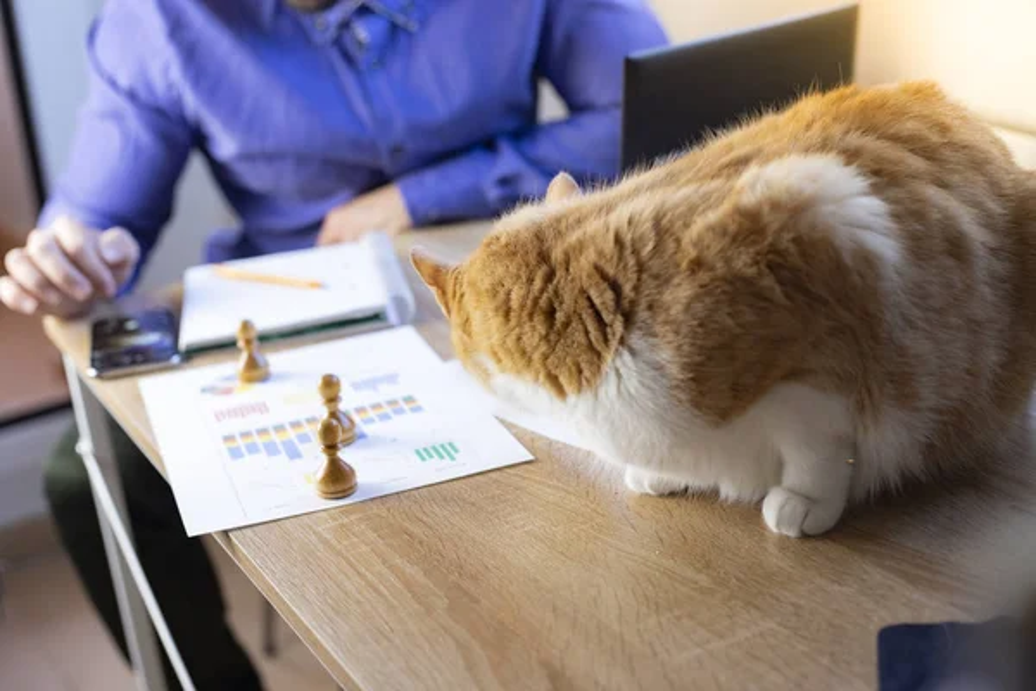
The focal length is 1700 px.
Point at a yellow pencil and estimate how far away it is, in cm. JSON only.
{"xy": [265, 278], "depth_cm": 132.9}
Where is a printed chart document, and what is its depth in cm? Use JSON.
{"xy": [285, 413], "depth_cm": 113.3}
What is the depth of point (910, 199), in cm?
93.9
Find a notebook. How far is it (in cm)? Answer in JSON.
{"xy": [296, 308], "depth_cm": 127.1}
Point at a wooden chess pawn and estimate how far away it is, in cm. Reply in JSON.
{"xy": [334, 463], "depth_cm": 103.3}
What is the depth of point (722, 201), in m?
0.925
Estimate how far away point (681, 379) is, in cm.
91.8
